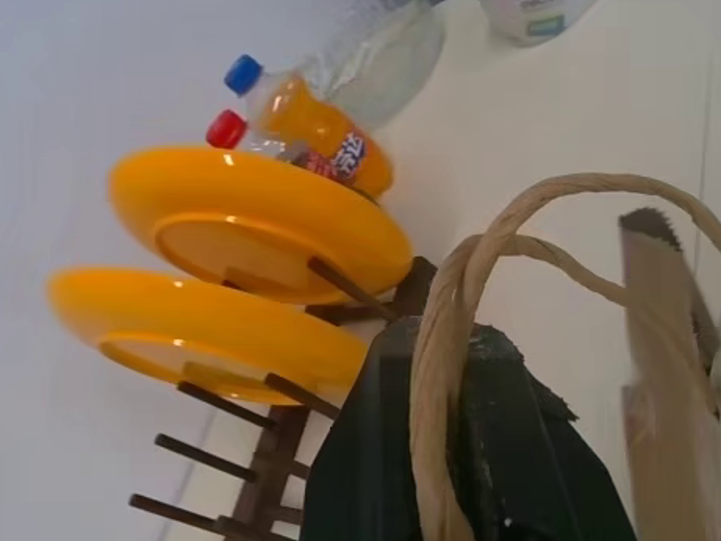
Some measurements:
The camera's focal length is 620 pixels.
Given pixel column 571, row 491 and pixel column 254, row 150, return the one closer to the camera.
Pixel column 571, row 491
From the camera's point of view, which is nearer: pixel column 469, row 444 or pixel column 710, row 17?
Pixel column 469, row 444
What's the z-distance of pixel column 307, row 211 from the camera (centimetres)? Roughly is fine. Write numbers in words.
Thirty-two centimetres
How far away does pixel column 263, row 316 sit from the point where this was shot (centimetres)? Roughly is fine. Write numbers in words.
Twenty-eight centimetres
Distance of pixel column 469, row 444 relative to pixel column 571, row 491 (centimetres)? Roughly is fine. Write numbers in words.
One centimetre
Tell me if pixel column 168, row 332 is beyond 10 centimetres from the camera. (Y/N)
Y
